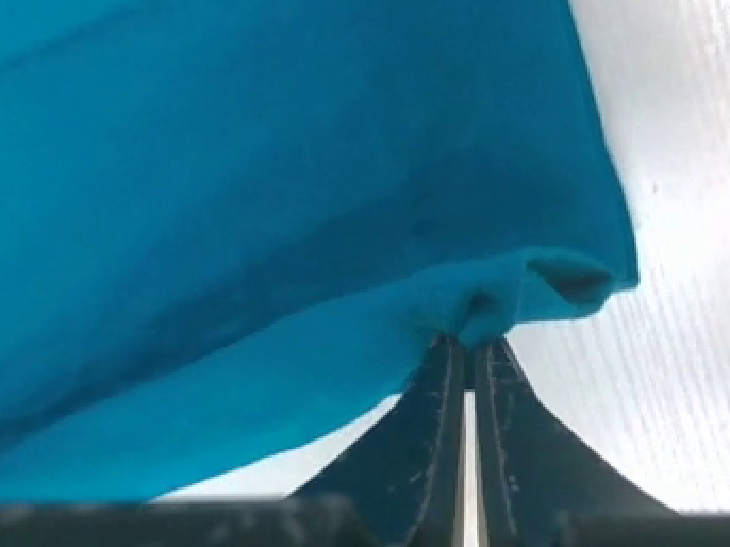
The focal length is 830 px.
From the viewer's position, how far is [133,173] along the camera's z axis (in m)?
0.252

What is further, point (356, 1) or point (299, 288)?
point (299, 288)

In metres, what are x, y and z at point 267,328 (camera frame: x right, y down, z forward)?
(-0.028, 0.016, 0.253)

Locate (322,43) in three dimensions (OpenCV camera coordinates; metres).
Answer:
(-0.011, -0.061, 0.222)

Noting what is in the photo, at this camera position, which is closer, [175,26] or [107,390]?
[175,26]

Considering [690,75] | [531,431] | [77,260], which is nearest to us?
[531,431]

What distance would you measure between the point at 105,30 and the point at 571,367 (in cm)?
16.1

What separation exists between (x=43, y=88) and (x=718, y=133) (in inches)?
7.37

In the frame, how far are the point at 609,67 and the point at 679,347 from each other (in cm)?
8.2

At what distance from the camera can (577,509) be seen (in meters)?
0.074

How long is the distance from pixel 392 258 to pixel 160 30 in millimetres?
89

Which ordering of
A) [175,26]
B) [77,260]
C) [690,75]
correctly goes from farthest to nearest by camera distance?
[77,260] → [175,26] → [690,75]

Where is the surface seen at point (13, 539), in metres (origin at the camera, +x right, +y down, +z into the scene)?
(-0.014, 0.011, 0.035)

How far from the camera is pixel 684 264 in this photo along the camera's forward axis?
21.6cm

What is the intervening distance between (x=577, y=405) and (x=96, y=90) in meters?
0.166

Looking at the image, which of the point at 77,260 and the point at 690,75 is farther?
the point at 77,260

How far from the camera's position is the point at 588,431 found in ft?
0.806

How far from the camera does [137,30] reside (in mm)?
234

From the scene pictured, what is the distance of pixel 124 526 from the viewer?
0.035 metres

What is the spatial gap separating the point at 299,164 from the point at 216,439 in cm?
9.5

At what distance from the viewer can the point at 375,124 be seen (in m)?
0.227

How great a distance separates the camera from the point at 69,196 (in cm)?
26.0

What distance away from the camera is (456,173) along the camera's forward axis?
0.225 meters
